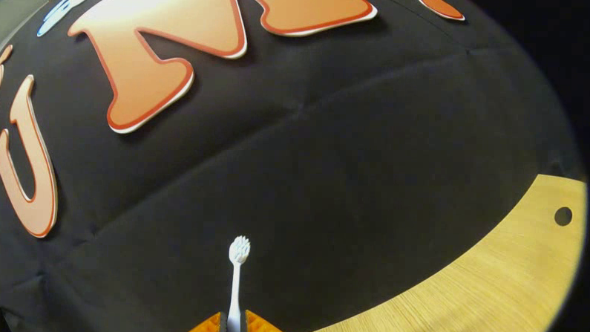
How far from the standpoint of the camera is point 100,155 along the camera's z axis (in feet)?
0.71

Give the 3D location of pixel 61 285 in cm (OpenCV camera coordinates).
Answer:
(-43.3, 24.1, 22.7)

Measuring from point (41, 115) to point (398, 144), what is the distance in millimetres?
492

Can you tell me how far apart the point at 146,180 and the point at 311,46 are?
0.801 feet

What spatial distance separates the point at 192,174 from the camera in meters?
0.23

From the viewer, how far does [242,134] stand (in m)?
0.23

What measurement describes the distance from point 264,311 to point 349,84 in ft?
1.03

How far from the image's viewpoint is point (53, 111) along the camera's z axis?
0.20m

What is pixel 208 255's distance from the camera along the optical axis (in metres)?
0.24

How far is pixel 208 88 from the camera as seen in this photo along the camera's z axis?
0.22 metres

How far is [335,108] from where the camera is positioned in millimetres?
231

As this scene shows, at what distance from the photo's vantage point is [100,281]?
23.2 cm

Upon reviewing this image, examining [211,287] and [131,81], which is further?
[211,287]

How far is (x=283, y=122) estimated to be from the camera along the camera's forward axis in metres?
0.23

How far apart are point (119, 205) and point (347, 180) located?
0.869 ft

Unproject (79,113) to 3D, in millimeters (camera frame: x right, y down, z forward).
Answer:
(-265, -99, 209)

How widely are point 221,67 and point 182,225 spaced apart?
19.9cm

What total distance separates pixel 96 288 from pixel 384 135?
0.48 m

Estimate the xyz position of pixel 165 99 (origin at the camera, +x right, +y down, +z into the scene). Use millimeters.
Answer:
(-127, -86, 216)

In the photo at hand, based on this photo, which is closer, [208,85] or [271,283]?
[208,85]
